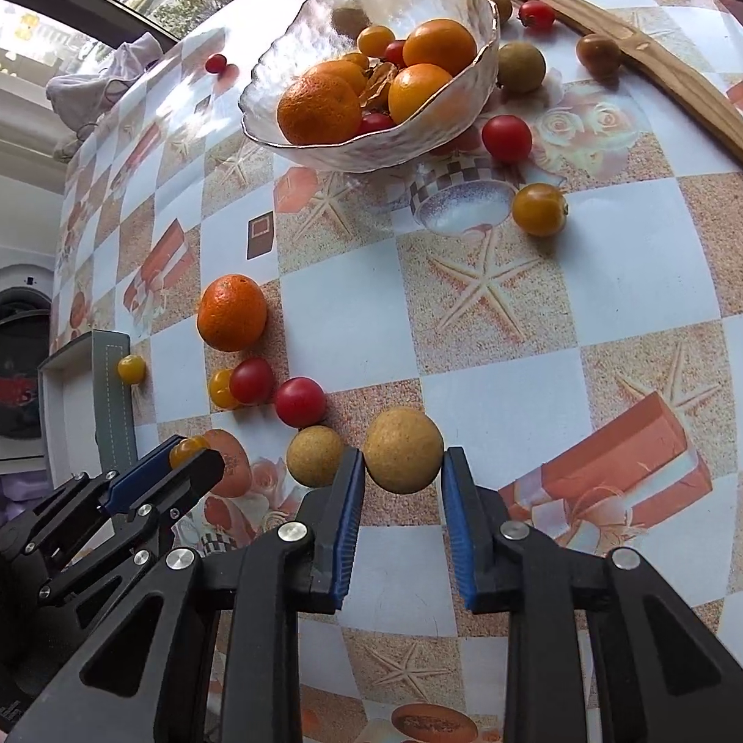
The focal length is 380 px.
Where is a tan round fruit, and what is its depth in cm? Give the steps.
Location: (404, 443)
Edges: (392, 492), (413, 408)
Span in pixels = sqrt((413 - 392)^2 + (492 - 408)^2) = 87 px
True span ≈ 2.7 cm
Depth = focal length * true span / span in pixels = 380 * 2.7 / 87 = 11.8 cm
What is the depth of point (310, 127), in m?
0.121
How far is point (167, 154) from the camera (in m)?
0.241
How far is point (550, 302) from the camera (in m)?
0.136
